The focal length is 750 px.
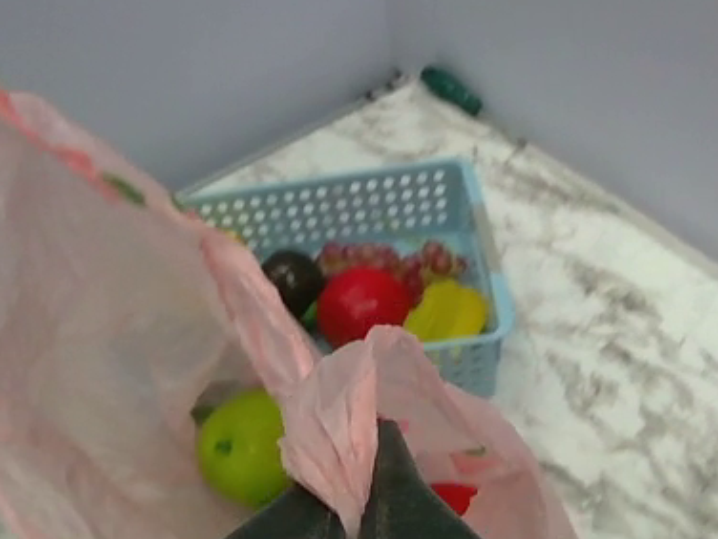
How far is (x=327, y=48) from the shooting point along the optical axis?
35.24 inches

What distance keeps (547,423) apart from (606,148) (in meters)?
0.290

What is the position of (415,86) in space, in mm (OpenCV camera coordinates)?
(67, -214, 905)

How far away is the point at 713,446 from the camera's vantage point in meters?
0.521

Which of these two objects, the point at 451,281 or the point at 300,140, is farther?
the point at 300,140

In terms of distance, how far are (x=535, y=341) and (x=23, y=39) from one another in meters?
0.526

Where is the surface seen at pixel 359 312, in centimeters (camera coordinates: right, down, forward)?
(0.1, 3.3, 57.3)

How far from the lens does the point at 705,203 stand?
63.2cm

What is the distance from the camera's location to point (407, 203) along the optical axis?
26.96 inches

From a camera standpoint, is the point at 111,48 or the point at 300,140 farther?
the point at 300,140

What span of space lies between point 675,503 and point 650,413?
0.247ft

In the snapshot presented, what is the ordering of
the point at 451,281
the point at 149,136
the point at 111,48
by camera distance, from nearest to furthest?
1. the point at 451,281
2. the point at 111,48
3. the point at 149,136

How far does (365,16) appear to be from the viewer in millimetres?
902

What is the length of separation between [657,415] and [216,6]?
1.900 feet

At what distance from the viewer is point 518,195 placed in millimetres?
742

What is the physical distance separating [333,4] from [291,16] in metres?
0.055

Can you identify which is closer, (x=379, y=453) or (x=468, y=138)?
(x=379, y=453)

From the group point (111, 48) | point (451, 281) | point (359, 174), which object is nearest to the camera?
point (451, 281)

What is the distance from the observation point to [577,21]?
0.664 m

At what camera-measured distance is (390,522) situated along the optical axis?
0.090 meters

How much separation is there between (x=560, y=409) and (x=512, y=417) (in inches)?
1.47

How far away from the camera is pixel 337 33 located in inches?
35.09

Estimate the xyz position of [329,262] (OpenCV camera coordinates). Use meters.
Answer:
(-0.025, -0.005, 0.666)
